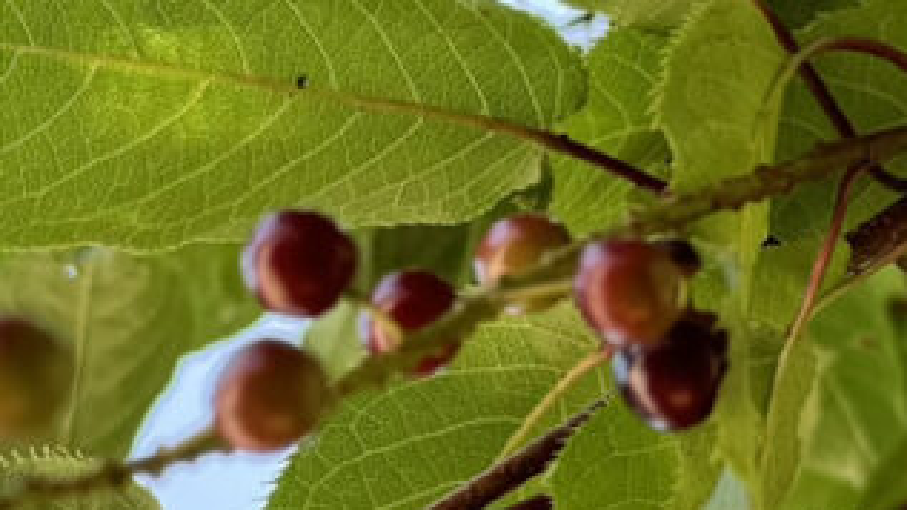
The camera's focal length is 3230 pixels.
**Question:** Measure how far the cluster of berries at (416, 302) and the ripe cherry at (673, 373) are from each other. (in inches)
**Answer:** approx 1.0 in

